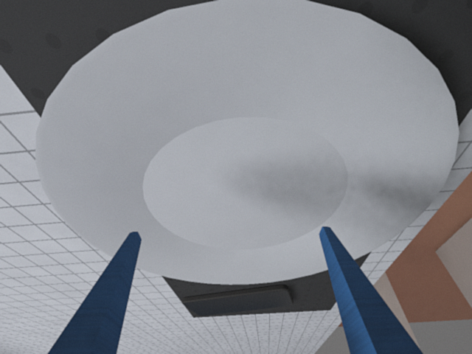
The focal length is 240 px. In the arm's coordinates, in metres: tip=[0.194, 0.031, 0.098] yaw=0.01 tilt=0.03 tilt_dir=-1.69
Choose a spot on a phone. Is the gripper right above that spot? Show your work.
Phone: at (240, 300)
Spot straight below the gripper: (229, 162)
Error right in the picture ≈ 0.011 m
Error up in the picture ≈ -0.268 m
Picture right, in the arm's axes = (cos(yaw), sin(yaw)) = (cos(0.01), sin(0.01)) = (1.000, 0.010)
Picture up, in the arm's axes = (-sin(yaw), cos(yaw)) = (-0.010, 1.000)
Move = error right · picture right + error up · picture up = 0.011 · (1.000, 0.010) + (-0.268) · (-0.010, 1.000) = (0.014, -0.268) m
Target = tip + move = (0.194, 0.031) + (0.014, -0.268) = (0.208, -0.237) m
Length of the move = √(0.014² + (-0.268)²) = 0.268 m
Lined up (within 0.02 m)? 0.268 ≥ 0.02, so no
